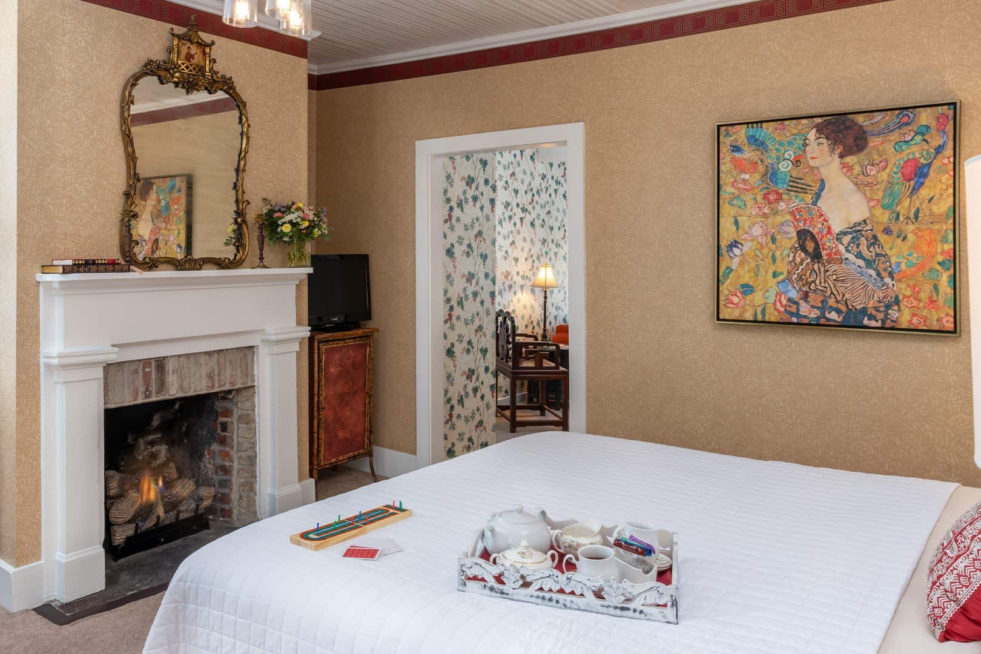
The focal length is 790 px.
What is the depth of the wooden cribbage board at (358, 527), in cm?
222.7
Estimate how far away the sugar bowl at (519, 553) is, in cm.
188.3
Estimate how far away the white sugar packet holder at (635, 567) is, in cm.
178.1
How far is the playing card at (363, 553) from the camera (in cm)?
204.1
